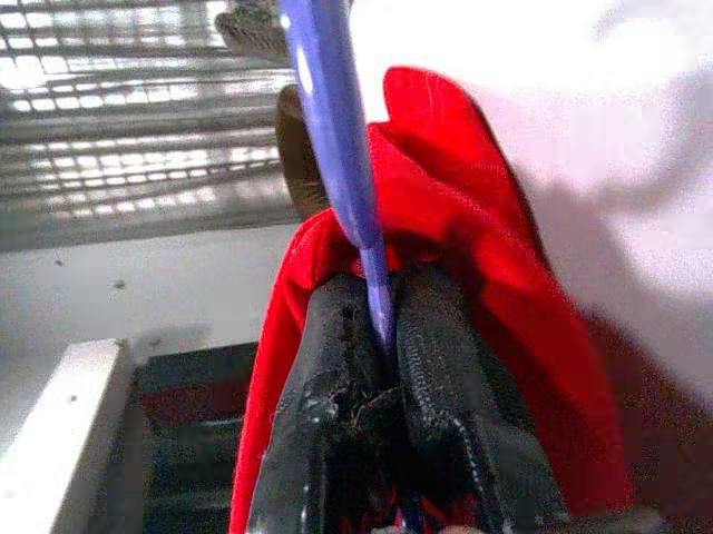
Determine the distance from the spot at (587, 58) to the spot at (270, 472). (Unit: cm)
14.6 cm

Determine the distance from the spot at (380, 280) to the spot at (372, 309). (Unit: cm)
0.6 cm

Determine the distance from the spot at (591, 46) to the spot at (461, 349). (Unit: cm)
12.1 cm

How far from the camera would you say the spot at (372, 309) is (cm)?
7.2 cm

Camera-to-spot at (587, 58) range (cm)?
13.8 cm

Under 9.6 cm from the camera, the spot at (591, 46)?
No

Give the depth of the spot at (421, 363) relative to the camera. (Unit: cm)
6.4 cm

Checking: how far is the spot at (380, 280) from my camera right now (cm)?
6.9 cm

